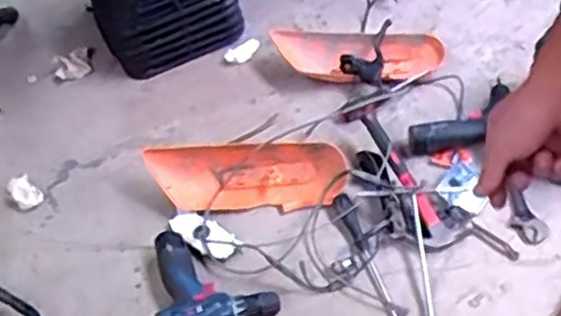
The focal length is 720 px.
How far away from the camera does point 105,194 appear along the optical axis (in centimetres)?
125.1

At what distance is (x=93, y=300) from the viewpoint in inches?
43.93

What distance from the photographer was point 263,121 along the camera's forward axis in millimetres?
1354

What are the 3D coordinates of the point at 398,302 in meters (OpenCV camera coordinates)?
(0.177, 0.217, 1.065)

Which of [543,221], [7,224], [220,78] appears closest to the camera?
[543,221]

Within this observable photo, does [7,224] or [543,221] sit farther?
[7,224]

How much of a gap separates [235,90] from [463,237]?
22.52 inches

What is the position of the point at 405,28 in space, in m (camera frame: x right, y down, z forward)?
(0.261, -0.268, 1.485)

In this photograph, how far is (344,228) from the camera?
3.738 feet

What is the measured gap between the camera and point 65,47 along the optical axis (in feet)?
5.053

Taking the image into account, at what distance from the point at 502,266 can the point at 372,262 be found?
0.645 feet

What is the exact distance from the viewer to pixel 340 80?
1394 millimetres

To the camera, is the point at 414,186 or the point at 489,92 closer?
the point at 414,186

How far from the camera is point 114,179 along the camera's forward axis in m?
1.281

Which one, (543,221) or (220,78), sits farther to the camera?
(220,78)

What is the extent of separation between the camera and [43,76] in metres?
1.503

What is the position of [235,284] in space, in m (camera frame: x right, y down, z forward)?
(-0.067, 0.192, 1.091)

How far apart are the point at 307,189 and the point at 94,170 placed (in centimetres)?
39.7

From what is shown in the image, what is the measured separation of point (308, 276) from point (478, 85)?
1.747 ft

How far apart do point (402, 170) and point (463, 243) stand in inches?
6.25

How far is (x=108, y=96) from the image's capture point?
4.783 ft

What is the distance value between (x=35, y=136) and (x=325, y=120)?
55.1 cm

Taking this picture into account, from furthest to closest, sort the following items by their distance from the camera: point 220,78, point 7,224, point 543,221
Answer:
1. point 220,78
2. point 7,224
3. point 543,221
